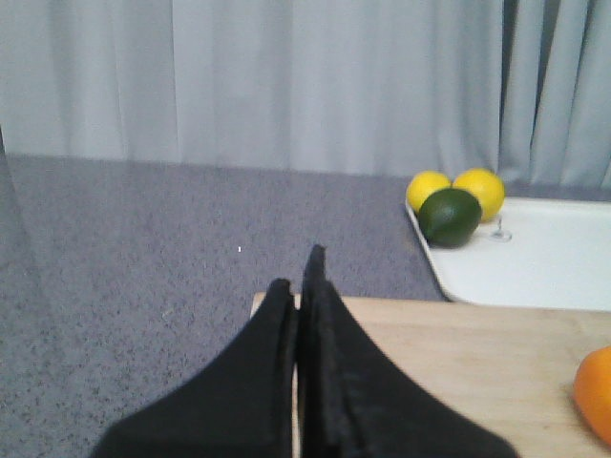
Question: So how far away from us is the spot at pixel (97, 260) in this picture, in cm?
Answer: 50.1 cm

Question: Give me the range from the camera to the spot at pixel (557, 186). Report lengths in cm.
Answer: 77.6 cm

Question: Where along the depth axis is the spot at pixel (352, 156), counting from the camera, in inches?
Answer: 30.6 in

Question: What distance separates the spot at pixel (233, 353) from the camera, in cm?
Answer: 8.3 cm

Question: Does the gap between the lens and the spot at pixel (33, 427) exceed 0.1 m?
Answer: yes

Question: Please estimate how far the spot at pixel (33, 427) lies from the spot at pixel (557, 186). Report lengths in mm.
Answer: 774 mm

